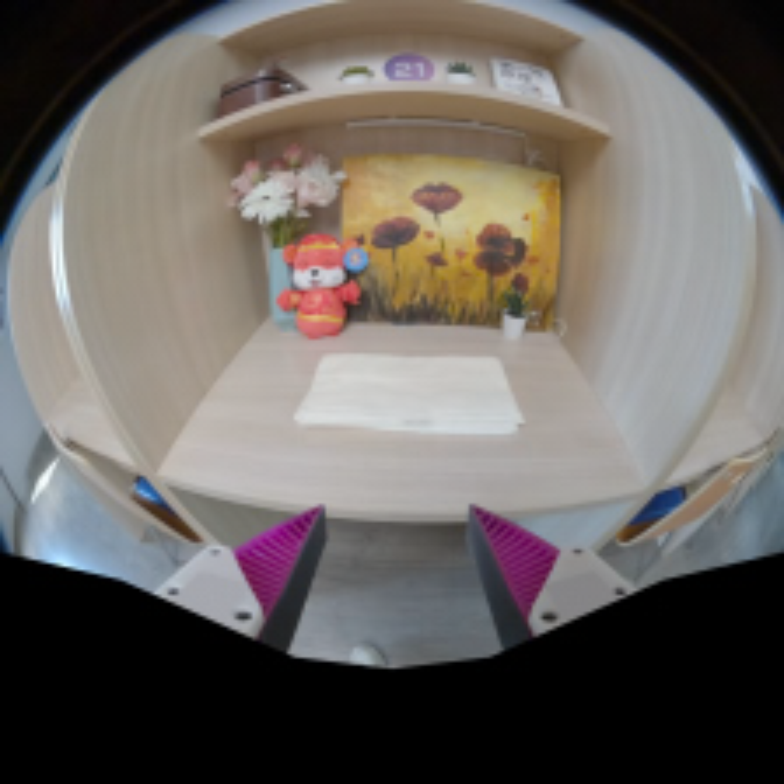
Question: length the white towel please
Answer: 33.6 cm

